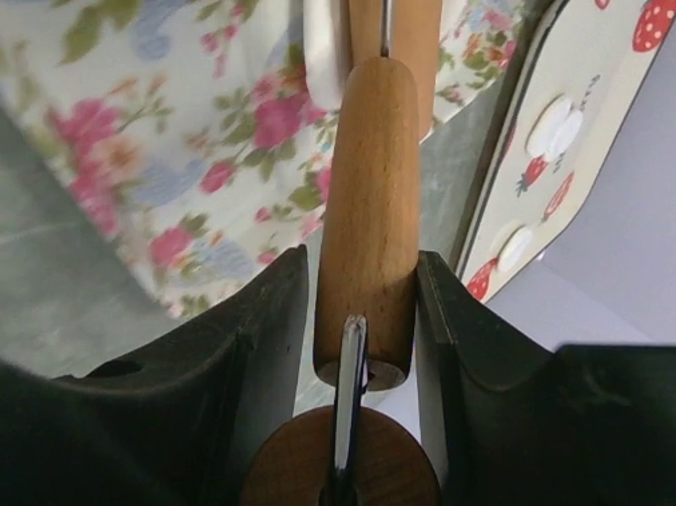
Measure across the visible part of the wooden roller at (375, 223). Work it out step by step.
Real size ≈ 2.2 cm
Edges: (325, 220), (417, 226)
Apparent size = sqrt((417 - 325)^2 + (226 - 220)^2) = 92 px
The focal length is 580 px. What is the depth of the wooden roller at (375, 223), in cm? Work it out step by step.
Distance = focal length * real size / apparent size = 580 * 2.2 / 92 = 13.9 cm
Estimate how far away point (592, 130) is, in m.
0.583
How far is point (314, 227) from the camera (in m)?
0.270
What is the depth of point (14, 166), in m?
0.155
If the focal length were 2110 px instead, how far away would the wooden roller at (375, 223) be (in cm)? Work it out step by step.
Distance = focal length * real size / apparent size = 2110 * 2.2 / 92 = 50.5 cm
